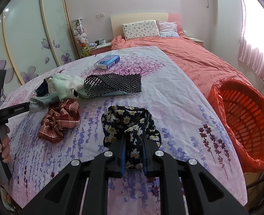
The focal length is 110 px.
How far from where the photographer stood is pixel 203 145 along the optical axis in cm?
11.0

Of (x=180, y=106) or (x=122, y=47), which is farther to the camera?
(x=122, y=47)

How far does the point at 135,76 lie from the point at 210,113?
0.559 feet

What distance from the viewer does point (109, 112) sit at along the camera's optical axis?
0.110 meters

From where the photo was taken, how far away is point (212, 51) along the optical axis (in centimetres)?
206.8

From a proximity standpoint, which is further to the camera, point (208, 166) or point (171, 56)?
point (171, 56)

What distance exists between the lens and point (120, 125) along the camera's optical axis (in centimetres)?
10.3

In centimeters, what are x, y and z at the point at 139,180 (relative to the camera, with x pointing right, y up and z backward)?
(0.8, -7.9, -9.7)

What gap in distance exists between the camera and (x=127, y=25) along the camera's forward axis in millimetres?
1570

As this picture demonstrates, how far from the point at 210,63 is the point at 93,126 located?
1182 mm

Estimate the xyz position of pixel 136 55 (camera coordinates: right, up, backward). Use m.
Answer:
(0.014, 0.178, -0.344)

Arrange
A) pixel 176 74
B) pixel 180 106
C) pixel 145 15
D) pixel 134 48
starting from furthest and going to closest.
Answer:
pixel 145 15 → pixel 134 48 → pixel 176 74 → pixel 180 106

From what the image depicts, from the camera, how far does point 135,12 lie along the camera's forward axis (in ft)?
4.888

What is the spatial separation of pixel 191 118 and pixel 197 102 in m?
0.041

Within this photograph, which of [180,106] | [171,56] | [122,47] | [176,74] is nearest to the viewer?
[180,106]

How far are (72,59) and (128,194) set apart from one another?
231.3 cm

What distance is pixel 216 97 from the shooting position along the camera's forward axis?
0.535ft

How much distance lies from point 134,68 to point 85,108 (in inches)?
6.50

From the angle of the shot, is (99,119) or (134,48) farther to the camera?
(134,48)

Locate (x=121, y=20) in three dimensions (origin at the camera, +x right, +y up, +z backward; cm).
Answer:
(-20.8, 164.4, -157.3)

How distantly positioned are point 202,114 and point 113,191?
0.162 metres

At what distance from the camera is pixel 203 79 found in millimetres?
611

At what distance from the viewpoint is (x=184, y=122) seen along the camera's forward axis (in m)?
0.140
